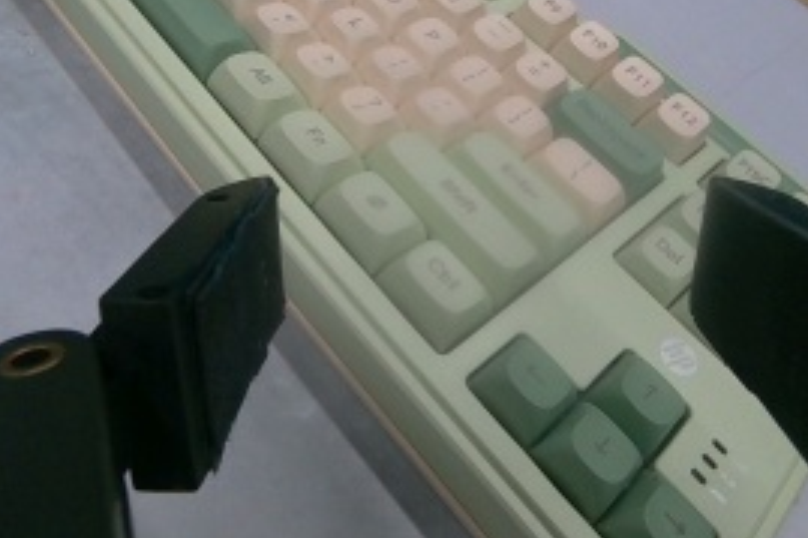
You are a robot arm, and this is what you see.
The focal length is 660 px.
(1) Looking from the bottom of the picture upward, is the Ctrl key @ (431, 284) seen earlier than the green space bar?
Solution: Yes.
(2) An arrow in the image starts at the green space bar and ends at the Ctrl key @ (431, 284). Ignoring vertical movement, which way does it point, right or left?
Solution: Right.
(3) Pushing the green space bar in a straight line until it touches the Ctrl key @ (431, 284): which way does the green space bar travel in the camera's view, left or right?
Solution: Right.
